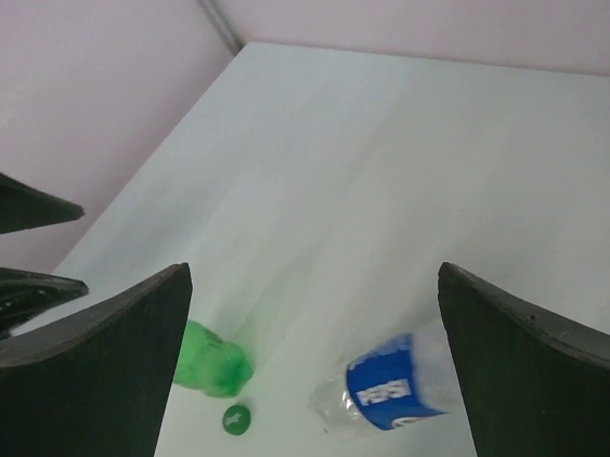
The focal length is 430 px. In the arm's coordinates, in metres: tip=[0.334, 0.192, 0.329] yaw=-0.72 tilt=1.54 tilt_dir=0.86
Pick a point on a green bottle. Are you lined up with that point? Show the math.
Green bottle: pixel (215, 367)
Where the gripper would land if lowered vertically: (426, 411)
Error right in the picture ≈ -0.207 m
Error up in the picture ≈ 0.066 m
Picture right, in the arm's axes = (cos(yaw), sin(yaw)) = (cos(-0.72), sin(-0.72)) = (0.752, -0.659)
Picture up, in the arm's axes = (-sin(yaw), cos(yaw)) = (0.659, 0.752)
Move = error right · picture right + error up · picture up = -0.207 · (0.752, -0.659) + 0.066 · (0.659, 0.752) = (-0.112, 0.186) m
Goal = tip + move = (0.334, 0.192) + (-0.112, 0.186) = (0.222, 0.378) m
Distance to move = √((-0.112)² + 0.186²) = 0.217 m
Lined up (within 0.02 m)? 0.217 ≥ 0.02, so no
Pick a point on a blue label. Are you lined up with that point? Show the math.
Blue label: pixel (380, 381)
Where the gripper would land if lowered vertically: (426, 411)
Error right in the picture ≈ -0.030 m
Error up in the picture ≈ 0.023 m
Picture right, in the arm's axes = (cos(yaw), sin(yaw)) = (cos(-0.72), sin(-0.72)) = (0.752, -0.659)
Picture up, in the arm's axes = (-sin(yaw), cos(yaw)) = (0.659, 0.752)
Move = error right · picture right + error up · picture up = -0.030 · (0.752, -0.659) + 0.023 · (0.659, 0.752) = (-0.007, 0.037) m
Goal = tip + move = (0.334, 0.192) + (-0.007, 0.037) = (0.327, 0.229) m
Distance to move = √((-0.007)² + 0.037²) = 0.038 m
Lined up (within 0.02 m)? 0.038 ≥ 0.02, so no
